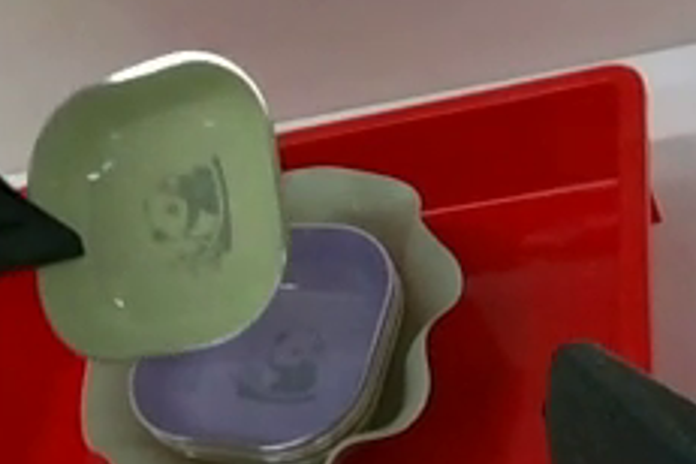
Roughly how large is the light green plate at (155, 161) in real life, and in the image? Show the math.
Real size ≈ 14.4 cm
Opposite edges: (140, 69), (174, 350)
Apparent size = √((174 - 140)² + (350 - 69)²) = 283 px
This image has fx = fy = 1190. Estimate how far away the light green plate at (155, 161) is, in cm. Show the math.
Depth = focal length · real size / apparent size = 1190 · 14.4 / 283 = 60.6 cm
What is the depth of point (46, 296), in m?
0.610
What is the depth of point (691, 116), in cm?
68.9
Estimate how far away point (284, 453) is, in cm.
59.7
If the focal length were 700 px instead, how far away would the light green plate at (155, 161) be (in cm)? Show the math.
Depth = focal length · real size / apparent size = 700 · 14.4 / 283 = 35.6 cm
